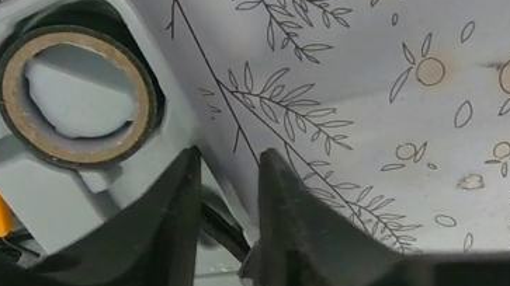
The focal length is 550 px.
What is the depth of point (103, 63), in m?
0.143
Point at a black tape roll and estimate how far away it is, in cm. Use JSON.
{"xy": [94, 32], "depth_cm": 13.5}
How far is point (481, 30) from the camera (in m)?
0.147
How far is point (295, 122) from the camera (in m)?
0.162
